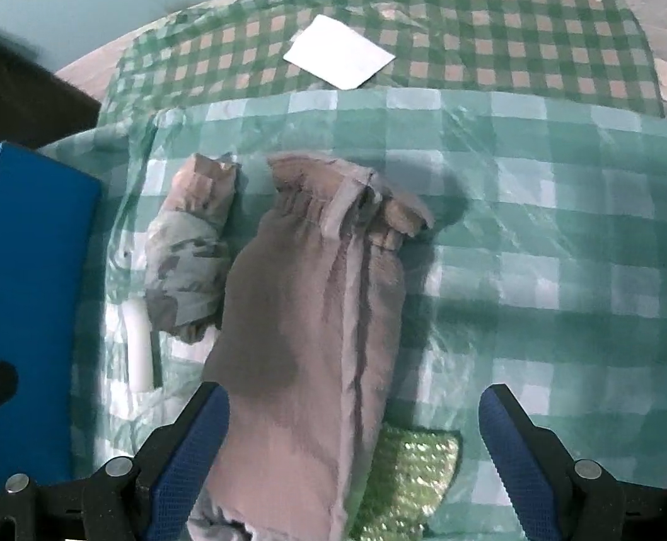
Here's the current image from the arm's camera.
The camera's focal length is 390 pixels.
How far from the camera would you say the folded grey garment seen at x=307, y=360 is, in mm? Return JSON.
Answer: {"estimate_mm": 179}
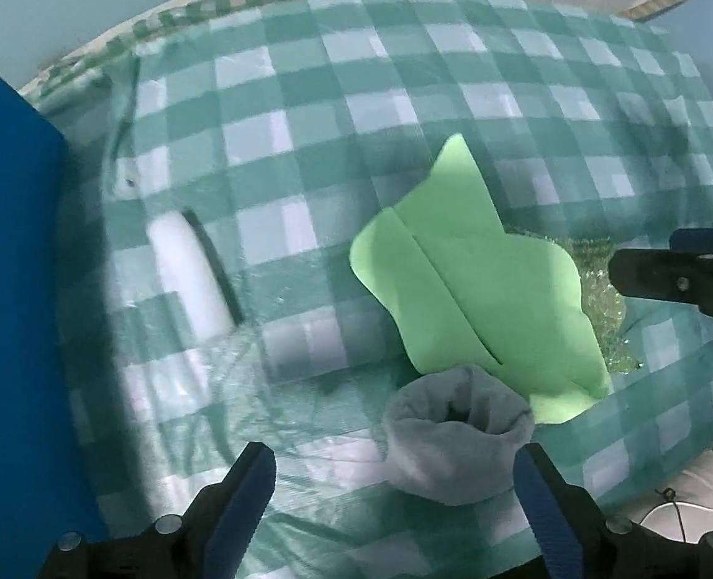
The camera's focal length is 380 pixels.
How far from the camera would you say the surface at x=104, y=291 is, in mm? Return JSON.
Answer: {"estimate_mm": 169}
